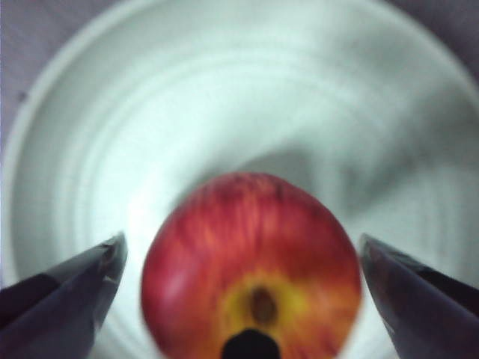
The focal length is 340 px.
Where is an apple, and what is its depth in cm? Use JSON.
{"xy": [251, 265], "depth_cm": 8.4}
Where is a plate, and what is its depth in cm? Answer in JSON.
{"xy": [225, 98], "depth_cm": 14.4}
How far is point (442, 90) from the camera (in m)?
0.13
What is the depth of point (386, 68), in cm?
13.2
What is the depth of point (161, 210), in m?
0.15
